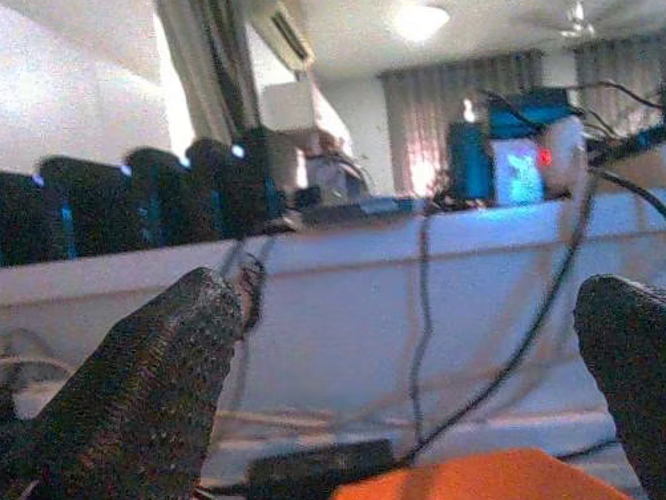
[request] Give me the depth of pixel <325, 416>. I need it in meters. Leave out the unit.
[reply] 0.505
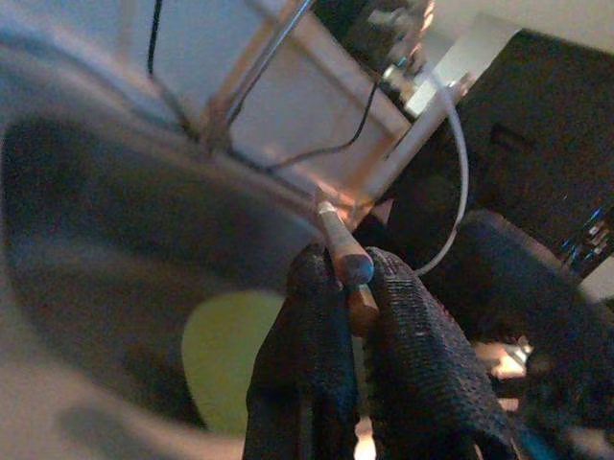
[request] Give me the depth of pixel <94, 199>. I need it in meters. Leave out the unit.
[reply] 0.433
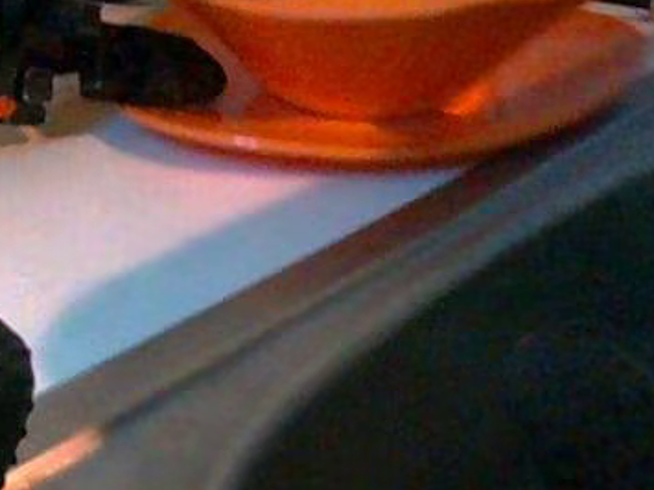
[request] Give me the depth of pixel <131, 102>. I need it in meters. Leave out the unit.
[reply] 0.277
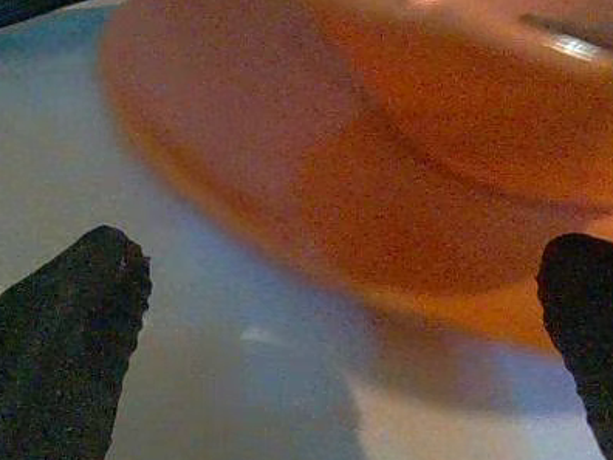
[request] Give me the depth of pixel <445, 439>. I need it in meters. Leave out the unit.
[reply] 0.115
